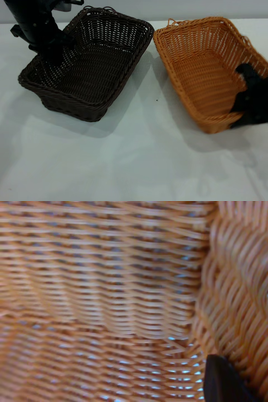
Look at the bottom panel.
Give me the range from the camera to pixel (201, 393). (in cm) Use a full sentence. Relative to the camera, pixel (201, 393) sits at a depth of 18.6 cm.
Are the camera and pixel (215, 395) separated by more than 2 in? Yep.
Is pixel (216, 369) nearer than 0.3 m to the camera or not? Yep.
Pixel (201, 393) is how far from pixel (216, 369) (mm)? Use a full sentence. Between pixel (216, 369) and pixel (201, 393), the distance is 89 mm.
